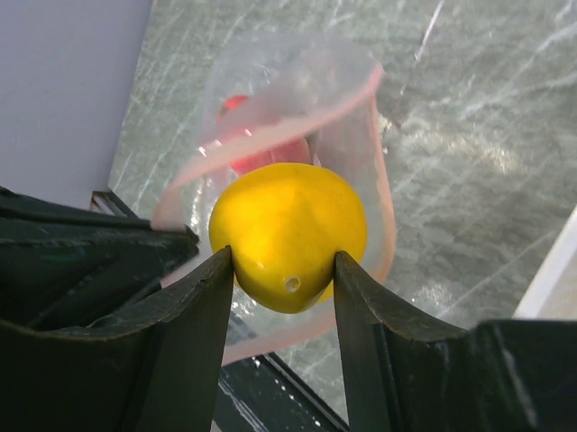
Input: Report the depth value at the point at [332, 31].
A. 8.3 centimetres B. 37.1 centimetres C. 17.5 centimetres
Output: B
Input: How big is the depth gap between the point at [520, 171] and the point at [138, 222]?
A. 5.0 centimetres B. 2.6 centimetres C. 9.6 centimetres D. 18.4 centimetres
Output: C
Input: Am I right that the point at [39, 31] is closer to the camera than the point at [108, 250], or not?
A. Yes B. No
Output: B
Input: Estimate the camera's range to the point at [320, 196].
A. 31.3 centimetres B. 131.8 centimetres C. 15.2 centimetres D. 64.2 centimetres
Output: C
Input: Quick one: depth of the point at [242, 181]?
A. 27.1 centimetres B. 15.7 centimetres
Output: B
